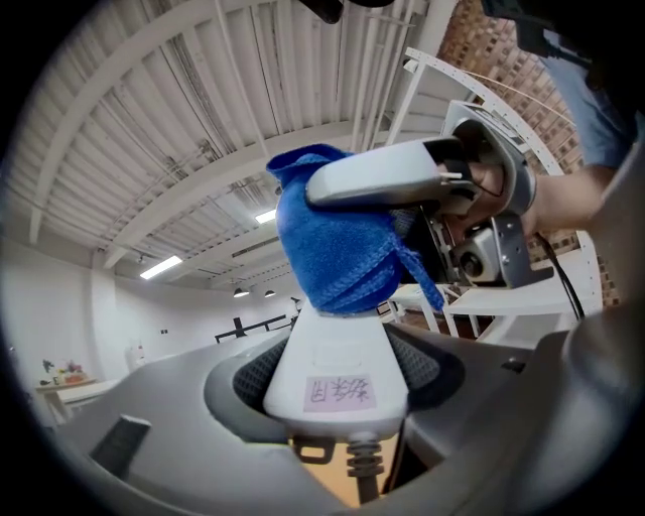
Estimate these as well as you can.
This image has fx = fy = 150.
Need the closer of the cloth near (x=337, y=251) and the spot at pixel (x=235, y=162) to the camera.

The cloth near (x=337, y=251).

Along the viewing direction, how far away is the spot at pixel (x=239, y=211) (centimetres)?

246.4 centimetres.

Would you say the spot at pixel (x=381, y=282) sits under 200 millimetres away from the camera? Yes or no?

Yes.

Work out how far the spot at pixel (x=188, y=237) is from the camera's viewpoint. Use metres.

2.399 metres.

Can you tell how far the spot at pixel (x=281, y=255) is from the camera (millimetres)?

4331 millimetres.

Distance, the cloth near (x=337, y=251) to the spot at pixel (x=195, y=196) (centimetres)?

227.9 centimetres.

